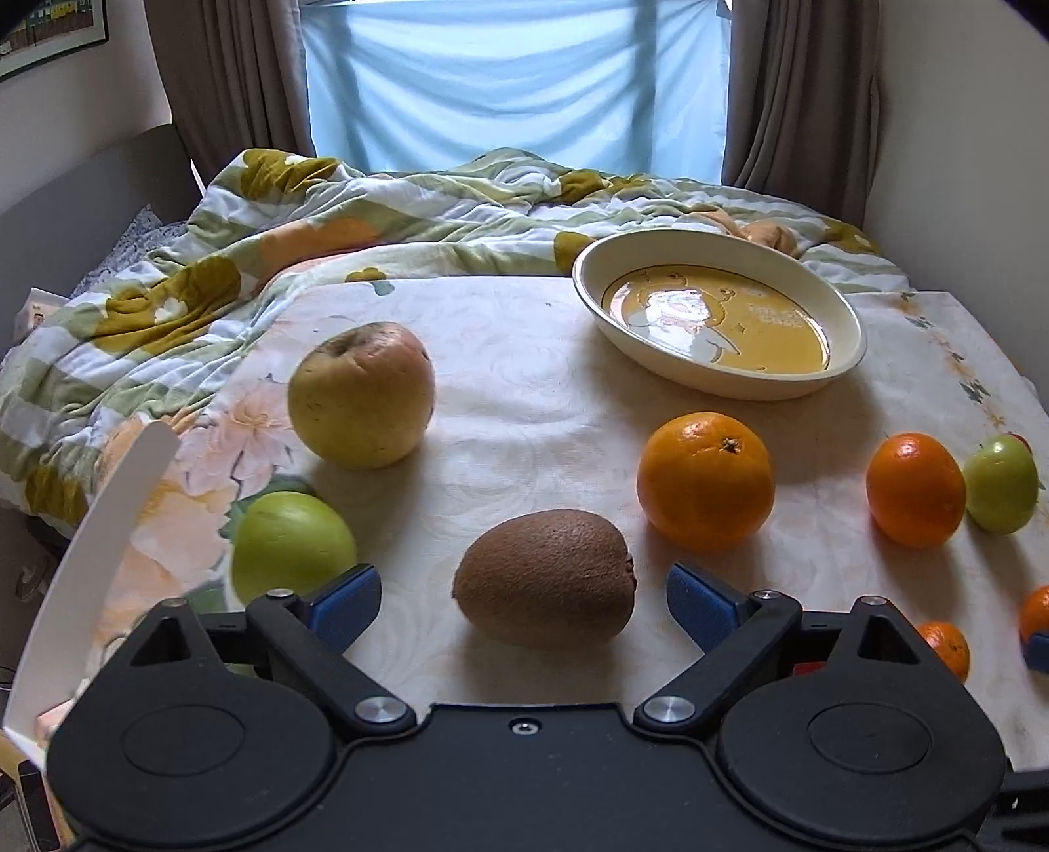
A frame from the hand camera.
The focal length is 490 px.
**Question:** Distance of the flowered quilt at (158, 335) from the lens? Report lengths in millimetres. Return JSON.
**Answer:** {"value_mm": 667}

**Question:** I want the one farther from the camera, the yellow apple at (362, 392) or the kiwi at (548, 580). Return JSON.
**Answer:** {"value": "yellow apple"}

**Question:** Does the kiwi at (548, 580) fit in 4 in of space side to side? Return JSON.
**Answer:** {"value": true}

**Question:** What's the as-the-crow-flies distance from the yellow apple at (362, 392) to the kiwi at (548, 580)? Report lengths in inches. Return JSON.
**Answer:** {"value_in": 4.2}

